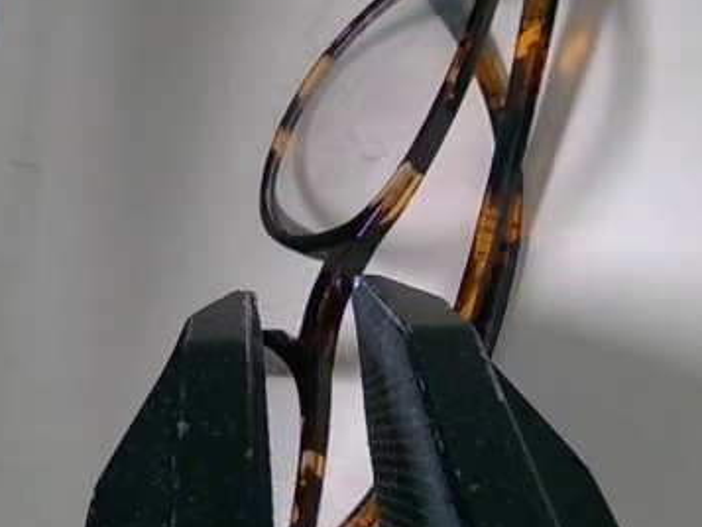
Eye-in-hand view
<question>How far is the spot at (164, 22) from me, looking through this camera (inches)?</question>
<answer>6.7 in</answer>
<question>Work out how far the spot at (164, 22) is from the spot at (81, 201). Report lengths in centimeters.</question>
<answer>4.5 cm</answer>
